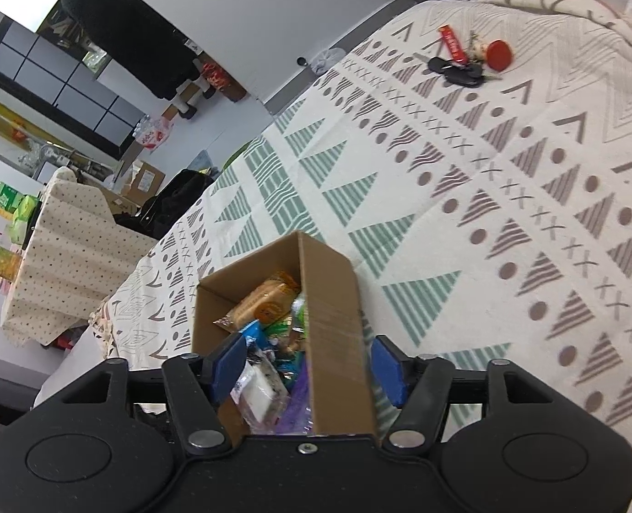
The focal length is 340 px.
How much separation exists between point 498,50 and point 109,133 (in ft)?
10.991

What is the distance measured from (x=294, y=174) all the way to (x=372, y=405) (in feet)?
1.108

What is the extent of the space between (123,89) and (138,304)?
7.217ft

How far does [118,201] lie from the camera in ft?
6.112

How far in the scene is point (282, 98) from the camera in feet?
4.794

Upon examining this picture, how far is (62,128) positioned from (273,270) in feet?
10.875

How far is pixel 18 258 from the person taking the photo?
0.684m

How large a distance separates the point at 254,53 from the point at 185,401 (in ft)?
5.070

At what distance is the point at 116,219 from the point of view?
1.398 m

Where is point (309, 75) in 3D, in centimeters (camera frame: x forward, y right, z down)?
(138.5, -2.7, -81.4)

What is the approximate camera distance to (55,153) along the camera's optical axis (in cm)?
229.3

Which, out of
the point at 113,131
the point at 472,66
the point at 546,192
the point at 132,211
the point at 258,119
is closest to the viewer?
the point at 546,192

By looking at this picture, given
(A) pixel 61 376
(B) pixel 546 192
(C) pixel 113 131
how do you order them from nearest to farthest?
(B) pixel 546 192 < (A) pixel 61 376 < (C) pixel 113 131

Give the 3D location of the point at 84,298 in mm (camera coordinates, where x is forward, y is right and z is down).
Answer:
(803, -655, 120)

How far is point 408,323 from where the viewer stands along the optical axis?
0.300 meters

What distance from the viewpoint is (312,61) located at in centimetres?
132.7

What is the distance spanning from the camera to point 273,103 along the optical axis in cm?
147.2

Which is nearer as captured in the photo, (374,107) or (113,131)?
(374,107)

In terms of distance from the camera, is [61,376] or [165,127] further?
[165,127]

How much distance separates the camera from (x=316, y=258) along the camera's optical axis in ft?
0.957

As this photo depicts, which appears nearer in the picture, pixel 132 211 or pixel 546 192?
pixel 546 192

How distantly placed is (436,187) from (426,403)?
302 millimetres

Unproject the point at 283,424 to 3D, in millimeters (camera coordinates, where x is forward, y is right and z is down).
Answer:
(246, -25, 133)
